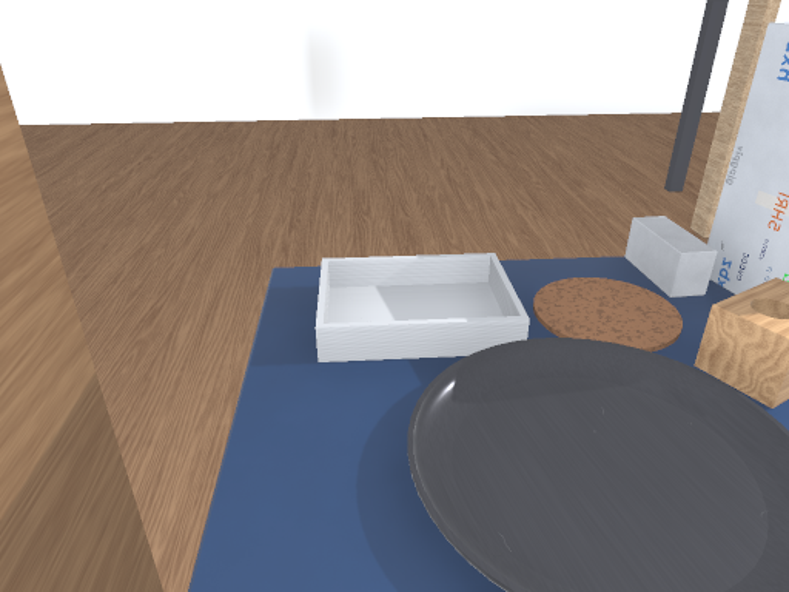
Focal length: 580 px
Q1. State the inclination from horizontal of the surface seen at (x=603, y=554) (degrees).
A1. 0

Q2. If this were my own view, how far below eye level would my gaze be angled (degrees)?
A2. 29

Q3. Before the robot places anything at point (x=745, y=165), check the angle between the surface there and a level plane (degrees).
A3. 90

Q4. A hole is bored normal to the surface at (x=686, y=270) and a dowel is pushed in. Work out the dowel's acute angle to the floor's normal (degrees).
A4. 90

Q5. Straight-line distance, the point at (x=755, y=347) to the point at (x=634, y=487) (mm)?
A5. 124

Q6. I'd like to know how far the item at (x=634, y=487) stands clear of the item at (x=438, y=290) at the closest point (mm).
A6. 8

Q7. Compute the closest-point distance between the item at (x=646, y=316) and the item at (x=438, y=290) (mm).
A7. 20

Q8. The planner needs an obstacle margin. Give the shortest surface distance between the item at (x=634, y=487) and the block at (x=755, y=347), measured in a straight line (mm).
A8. 25

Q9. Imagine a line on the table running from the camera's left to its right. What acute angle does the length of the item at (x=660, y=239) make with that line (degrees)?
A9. 82

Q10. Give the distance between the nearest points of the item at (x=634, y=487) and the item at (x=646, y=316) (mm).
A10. 18

